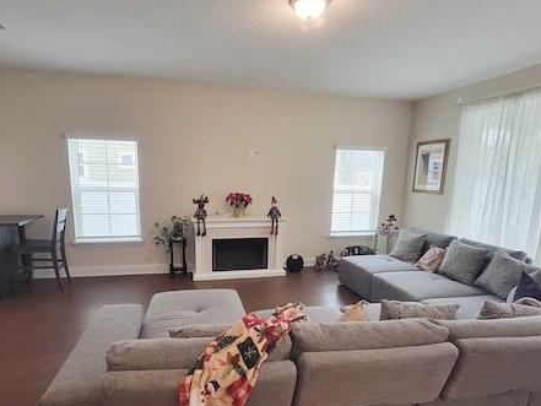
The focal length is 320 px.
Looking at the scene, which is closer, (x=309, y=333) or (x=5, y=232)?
(x=309, y=333)

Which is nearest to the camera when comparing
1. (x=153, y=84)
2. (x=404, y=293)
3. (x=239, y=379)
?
(x=239, y=379)

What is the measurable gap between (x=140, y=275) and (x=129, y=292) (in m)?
0.66

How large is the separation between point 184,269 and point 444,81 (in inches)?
164

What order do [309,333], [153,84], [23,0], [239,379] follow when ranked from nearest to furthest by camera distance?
[239,379], [309,333], [23,0], [153,84]

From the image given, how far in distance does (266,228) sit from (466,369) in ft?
10.7

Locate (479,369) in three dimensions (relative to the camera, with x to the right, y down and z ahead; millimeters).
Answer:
(1017, 826, 1566)

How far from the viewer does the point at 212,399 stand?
1160 millimetres

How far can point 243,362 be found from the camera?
4.03ft

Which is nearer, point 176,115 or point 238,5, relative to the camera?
point 238,5

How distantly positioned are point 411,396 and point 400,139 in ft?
15.0

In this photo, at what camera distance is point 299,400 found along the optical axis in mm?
1361

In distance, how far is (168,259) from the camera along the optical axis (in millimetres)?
4559

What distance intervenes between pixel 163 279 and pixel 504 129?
4.52m

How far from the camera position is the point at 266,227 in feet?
15.2

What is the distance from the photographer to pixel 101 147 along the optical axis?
4.23m

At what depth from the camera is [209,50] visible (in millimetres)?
3281

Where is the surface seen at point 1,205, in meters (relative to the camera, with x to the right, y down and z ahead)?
(-3.43, 0.04, 3.89)

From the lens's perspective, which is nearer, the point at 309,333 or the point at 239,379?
the point at 239,379

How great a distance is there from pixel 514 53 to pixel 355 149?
221 centimetres

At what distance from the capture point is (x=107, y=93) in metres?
4.15

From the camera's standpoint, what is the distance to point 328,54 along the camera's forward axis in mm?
3382

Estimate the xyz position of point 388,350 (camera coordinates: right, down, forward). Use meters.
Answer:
(0.54, 0.69, 1.46)
